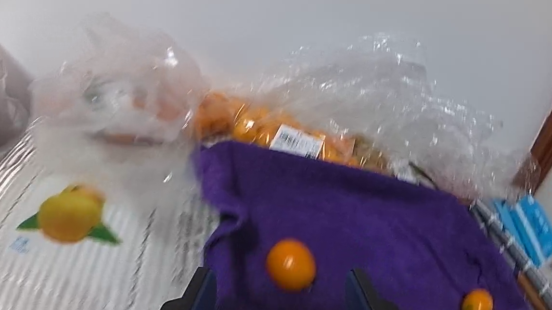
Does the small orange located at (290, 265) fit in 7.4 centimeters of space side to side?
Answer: Yep
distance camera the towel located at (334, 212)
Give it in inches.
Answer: The towel located at (334, 212) is at a depth of 11.8 inches.
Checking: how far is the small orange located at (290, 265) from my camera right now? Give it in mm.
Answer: The small orange located at (290, 265) appears at a camera distance of 195 millimeters.
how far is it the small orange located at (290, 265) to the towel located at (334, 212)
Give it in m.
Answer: The vector from the small orange located at (290, 265) to the towel located at (334, 212) has a length of 0.120 meters.
